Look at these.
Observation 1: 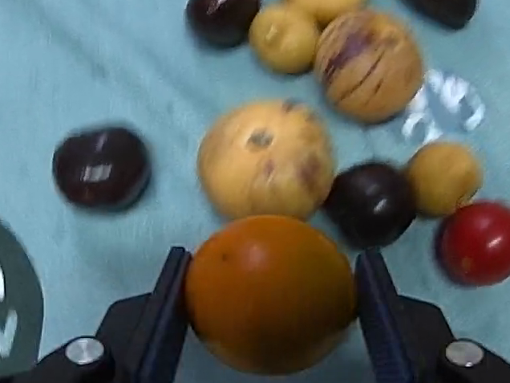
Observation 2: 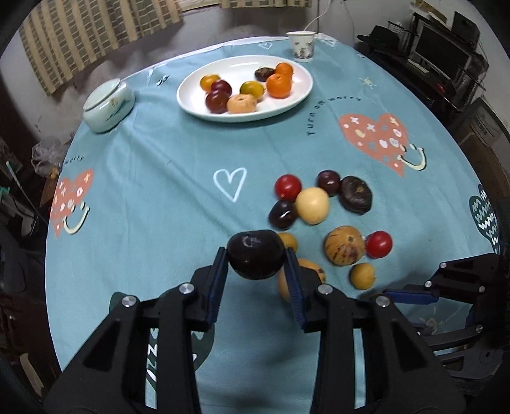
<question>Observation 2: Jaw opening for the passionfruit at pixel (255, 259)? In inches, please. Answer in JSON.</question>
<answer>{"answer_in": 1.3}</answer>
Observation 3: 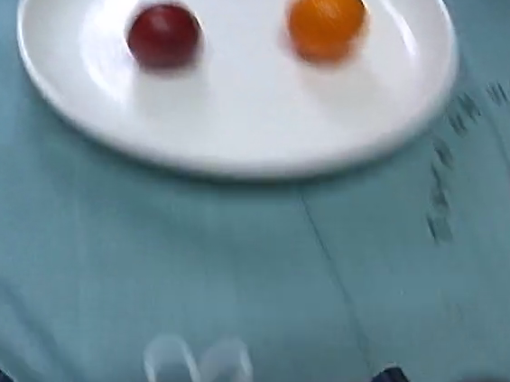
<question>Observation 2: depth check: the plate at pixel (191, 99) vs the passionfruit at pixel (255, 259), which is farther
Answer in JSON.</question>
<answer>{"answer": "plate"}</answer>
